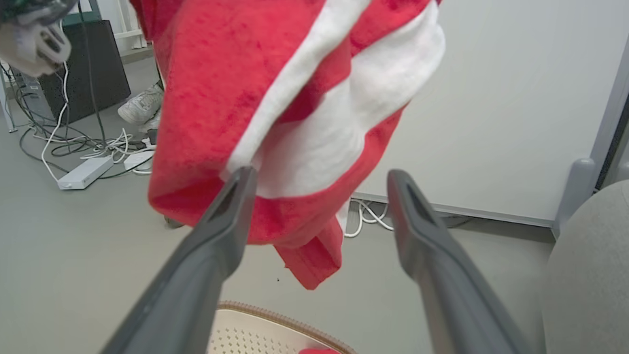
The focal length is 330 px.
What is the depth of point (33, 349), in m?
0.60
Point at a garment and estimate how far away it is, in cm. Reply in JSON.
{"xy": [286, 7], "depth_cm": 10.0}
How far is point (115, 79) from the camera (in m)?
2.02
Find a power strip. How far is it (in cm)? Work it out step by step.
Location: (92, 167)
Opposite edges: (63, 189), (109, 157)
Apparent size = sqrt((109 - 63)^2 + (189 - 157)^2) = 56 px
Actual size ≈ 19.9 cm
Distance = focal length * actual size / apparent size = 330 * 19.9 / 56 = 117.3 cm
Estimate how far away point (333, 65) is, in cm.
10.4
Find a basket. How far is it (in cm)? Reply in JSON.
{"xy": [259, 339], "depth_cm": 49.2}
